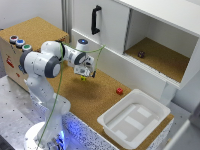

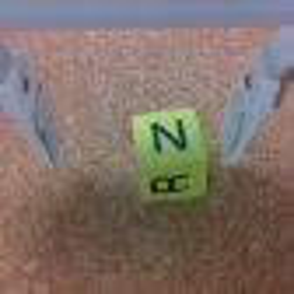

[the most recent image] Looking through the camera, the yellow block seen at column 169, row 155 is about 0.17 m away.
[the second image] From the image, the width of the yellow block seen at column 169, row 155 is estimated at 0.03 m.
